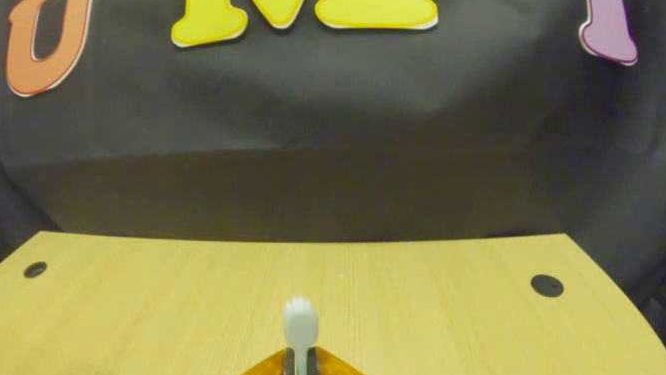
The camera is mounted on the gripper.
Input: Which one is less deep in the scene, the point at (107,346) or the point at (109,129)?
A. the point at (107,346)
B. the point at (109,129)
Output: A
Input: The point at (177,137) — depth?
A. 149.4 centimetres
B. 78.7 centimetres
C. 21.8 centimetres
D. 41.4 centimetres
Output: D
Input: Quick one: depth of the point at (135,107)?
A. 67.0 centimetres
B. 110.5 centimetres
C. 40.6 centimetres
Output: C
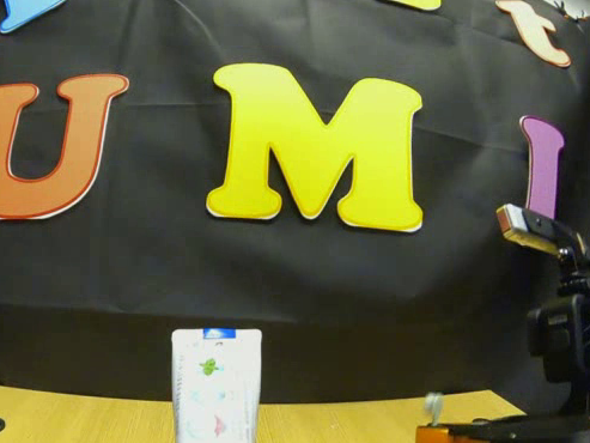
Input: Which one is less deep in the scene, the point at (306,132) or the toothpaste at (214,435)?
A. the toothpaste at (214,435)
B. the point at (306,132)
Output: A
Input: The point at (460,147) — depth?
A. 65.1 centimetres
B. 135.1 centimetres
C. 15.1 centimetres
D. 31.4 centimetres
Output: A
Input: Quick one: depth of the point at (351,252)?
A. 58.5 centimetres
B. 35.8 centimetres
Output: A
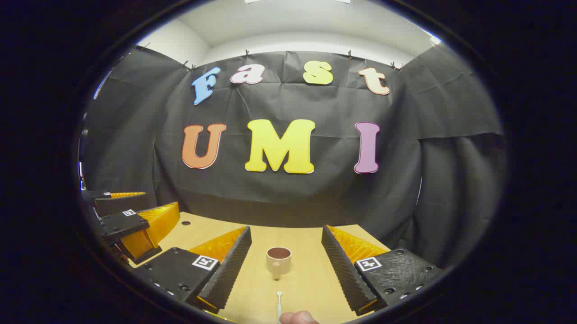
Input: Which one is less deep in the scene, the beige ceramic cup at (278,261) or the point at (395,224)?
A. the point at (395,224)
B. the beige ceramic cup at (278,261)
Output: B
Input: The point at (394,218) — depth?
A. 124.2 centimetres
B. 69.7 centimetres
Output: B
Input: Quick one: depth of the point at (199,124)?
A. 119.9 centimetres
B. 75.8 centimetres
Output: B
